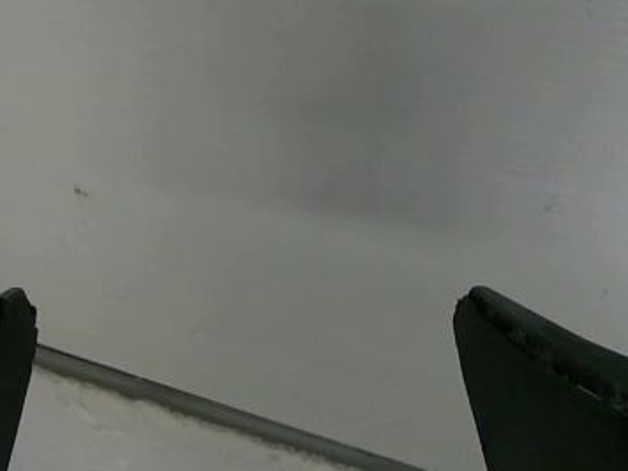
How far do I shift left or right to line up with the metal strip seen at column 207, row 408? The off-center distance of the metal strip seen at column 207, row 408 from the gripper centerline is 2.3 centimetres to the left.
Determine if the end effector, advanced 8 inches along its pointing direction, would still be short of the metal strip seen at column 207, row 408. no
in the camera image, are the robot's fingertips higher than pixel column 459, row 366 Yes.
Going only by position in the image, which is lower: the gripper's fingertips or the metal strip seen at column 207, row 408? The metal strip seen at column 207, row 408 is lower in the image.
